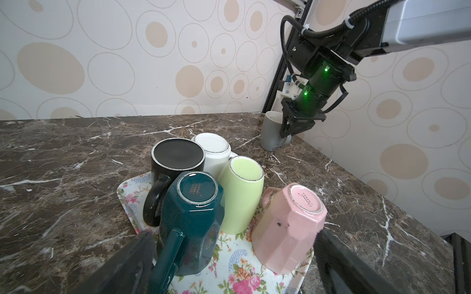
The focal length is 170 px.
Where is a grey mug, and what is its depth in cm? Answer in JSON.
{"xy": [271, 130], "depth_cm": 48.9}
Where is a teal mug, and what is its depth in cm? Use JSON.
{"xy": [190, 216], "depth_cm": 16.9}
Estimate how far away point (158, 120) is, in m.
0.507
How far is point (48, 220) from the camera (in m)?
0.227
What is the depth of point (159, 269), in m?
0.161
